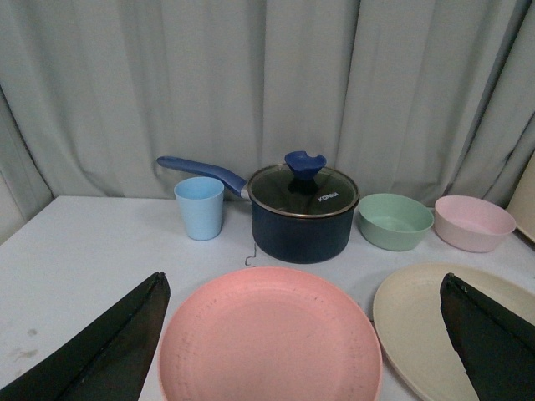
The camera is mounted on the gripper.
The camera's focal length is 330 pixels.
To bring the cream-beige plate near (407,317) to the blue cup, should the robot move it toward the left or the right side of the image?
left

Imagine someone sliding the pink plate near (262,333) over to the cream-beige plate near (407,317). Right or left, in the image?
right

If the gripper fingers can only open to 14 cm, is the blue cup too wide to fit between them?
no

